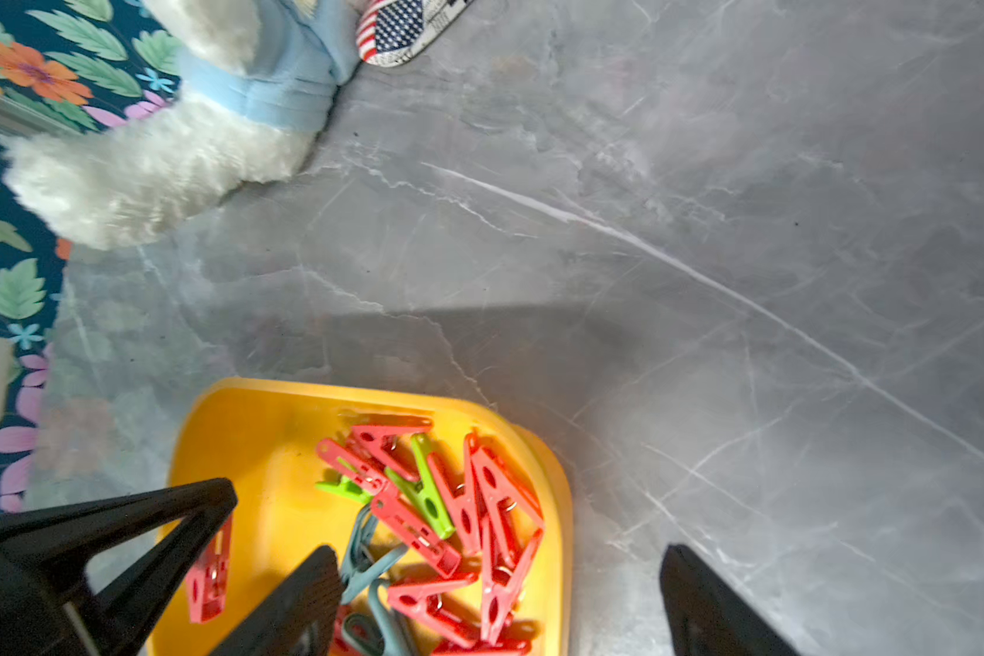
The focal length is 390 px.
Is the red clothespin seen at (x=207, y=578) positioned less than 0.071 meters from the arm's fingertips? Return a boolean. False
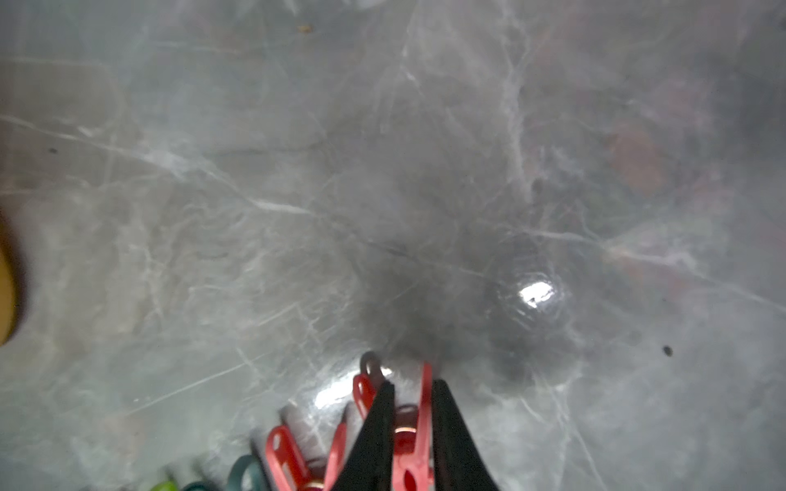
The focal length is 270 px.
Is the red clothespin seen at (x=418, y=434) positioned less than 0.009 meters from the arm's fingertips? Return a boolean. False
